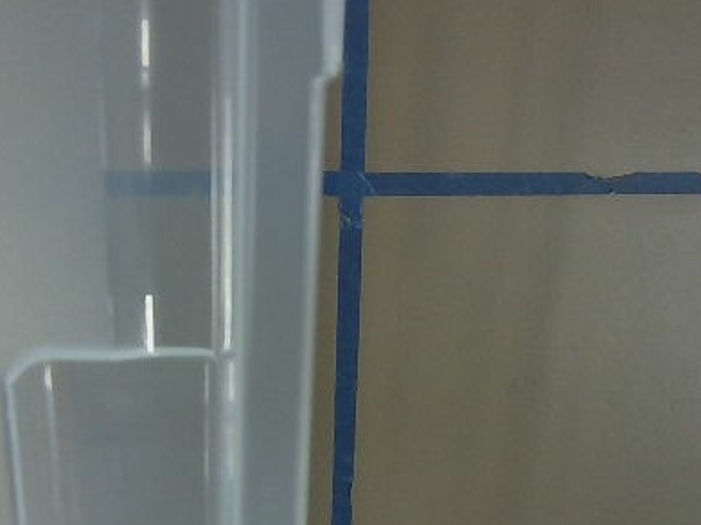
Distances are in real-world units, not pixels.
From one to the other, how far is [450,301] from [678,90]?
0.13 meters

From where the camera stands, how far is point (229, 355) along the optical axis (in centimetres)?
36.1

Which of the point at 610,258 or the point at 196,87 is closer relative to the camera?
the point at 196,87

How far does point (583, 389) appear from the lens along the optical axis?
396 mm

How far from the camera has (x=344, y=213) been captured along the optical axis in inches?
13.78

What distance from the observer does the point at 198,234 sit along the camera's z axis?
1.125ft

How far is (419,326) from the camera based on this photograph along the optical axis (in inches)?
14.62

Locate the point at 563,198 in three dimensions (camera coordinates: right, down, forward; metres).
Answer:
(0.093, -0.028, 0.363)

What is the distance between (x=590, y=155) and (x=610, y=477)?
0.17 metres

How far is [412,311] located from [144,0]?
0.16 metres

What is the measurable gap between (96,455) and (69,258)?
0.296 feet

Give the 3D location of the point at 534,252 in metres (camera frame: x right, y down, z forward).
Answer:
(0.082, -0.004, 0.369)

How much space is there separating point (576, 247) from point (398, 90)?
0.11 meters

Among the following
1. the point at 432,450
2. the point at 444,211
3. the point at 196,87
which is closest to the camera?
the point at 196,87

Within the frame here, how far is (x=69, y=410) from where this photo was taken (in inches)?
14.07

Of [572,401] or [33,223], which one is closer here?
[33,223]

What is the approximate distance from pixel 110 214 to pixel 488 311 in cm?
16.6

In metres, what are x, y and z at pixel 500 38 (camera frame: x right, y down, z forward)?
(0.060, -0.090, 0.337)

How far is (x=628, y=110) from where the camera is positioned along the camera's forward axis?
35.5cm

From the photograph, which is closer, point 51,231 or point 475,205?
point 51,231

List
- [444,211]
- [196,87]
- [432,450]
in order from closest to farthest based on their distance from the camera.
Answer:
[196,87] < [444,211] < [432,450]

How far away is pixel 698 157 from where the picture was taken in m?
0.37

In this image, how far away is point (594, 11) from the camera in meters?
0.34
